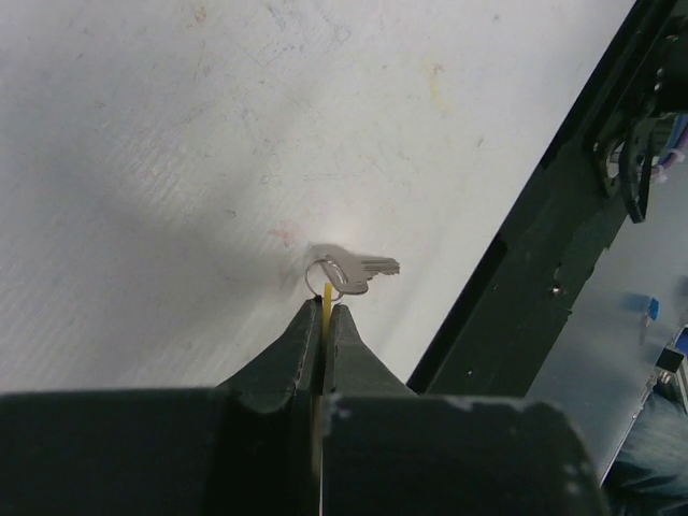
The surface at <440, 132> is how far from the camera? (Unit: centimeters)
19.9 cm
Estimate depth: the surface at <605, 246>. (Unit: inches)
14.3 in
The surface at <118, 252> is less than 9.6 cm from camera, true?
nope
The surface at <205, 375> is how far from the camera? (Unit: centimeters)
16.2 cm
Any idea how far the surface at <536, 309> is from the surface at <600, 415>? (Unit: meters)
0.302 m
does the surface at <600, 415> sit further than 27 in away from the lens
nope
